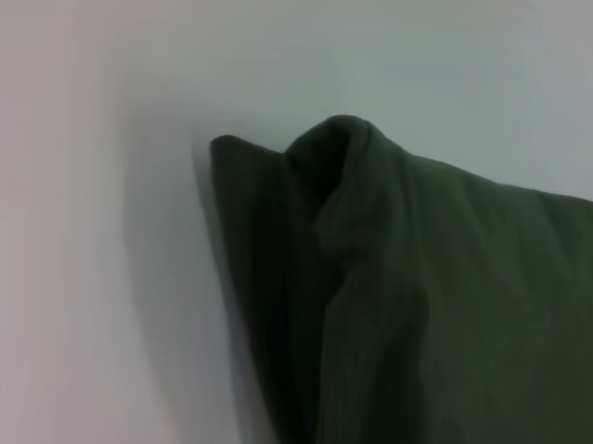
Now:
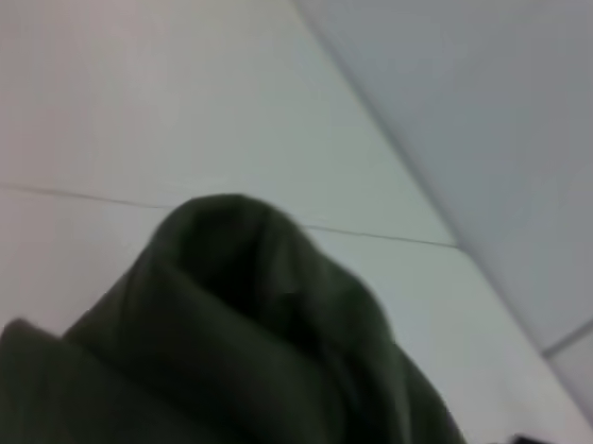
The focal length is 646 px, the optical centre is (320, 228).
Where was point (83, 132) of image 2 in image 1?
out of view
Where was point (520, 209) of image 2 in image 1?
out of view
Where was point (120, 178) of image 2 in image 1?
out of view
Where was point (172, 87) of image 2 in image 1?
out of view
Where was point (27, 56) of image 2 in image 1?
out of view
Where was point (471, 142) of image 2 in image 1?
out of view
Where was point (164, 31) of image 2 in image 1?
out of view
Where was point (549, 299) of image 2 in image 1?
out of view
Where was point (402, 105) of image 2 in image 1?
out of view
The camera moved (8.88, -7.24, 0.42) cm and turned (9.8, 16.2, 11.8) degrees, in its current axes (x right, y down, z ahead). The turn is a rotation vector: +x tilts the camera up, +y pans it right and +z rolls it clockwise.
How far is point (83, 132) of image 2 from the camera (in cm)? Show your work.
Same point in image 1: out of view, so can't triangulate
Depth by eye ≈ 47.1 cm
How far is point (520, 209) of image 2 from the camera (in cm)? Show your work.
Same point in image 1: out of view, so can't triangulate
Depth by eye ≈ 85.1 cm
